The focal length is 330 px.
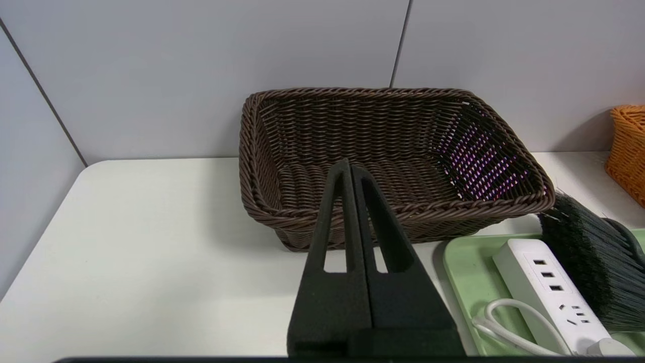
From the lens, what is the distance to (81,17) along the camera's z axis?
31.8 centimetres

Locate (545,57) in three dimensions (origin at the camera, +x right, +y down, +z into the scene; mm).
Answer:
(279, -157, 401)

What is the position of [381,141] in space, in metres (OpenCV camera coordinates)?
(0.081, -0.058, 0.443)

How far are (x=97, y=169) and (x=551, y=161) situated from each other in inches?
26.02

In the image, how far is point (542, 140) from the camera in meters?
0.50

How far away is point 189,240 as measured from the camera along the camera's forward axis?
0.36 m

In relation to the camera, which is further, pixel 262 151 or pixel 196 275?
pixel 262 151

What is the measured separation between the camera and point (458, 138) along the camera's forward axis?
43.0 centimetres

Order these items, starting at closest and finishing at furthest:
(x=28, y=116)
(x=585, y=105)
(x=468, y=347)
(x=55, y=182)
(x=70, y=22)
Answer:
(x=468, y=347), (x=70, y=22), (x=28, y=116), (x=55, y=182), (x=585, y=105)

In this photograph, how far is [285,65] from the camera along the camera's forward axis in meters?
0.38

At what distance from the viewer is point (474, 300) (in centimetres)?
32.6

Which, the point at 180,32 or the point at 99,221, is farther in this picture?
the point at 99,221

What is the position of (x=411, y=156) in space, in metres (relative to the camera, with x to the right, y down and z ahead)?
(0.128, -0.040, 0.465)

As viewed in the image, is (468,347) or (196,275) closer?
(468,347)

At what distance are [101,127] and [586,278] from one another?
1.850 feet

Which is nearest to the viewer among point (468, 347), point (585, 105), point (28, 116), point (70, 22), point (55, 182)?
point (468, 347)

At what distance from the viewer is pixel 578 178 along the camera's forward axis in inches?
18.77

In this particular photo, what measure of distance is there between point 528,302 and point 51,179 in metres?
0.53

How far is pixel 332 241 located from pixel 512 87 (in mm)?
317

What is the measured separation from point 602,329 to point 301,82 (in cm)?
38.3

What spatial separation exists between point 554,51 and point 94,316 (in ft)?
1.90

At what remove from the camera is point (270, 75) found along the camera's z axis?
0.38 m

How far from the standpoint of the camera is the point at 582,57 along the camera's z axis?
0.41 meters
